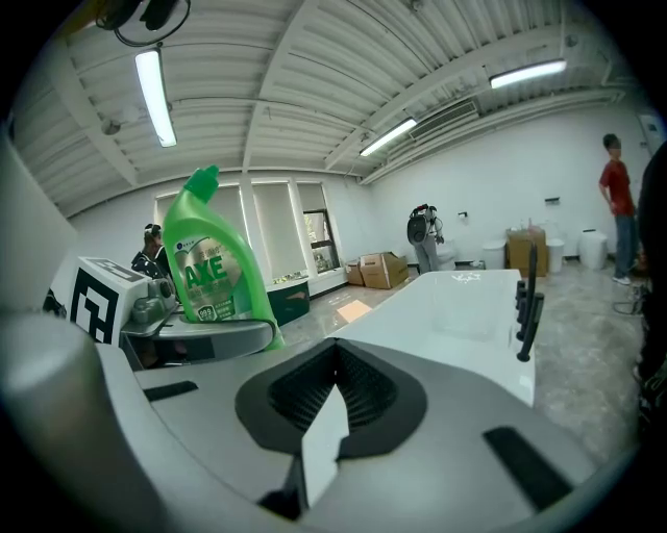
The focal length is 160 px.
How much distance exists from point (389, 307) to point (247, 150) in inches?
103.24

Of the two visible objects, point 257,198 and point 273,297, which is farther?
point 257,198

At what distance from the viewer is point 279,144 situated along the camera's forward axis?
215.2 cm

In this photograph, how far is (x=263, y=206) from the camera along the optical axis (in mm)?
2743

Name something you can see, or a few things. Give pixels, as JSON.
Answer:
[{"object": "bottle", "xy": [213, 265]}]

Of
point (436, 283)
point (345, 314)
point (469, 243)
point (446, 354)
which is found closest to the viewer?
point (446, 354)

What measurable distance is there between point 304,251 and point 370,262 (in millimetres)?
1300

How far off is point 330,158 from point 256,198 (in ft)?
5.382

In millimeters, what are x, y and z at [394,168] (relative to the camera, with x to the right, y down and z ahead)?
(1309, -2136, 3097)

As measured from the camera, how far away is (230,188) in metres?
2.404

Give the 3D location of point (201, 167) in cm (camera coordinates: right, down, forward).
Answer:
(-223.5, -160.6, 189.8)

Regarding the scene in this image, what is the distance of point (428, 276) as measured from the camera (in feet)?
3.690

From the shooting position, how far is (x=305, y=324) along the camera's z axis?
2.072 metres

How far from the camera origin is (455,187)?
2.419 metres

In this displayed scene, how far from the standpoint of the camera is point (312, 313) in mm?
2360

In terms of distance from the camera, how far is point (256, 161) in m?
2.313

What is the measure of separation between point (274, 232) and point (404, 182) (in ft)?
10.062

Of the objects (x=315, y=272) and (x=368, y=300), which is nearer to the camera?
(x=368, y=300)
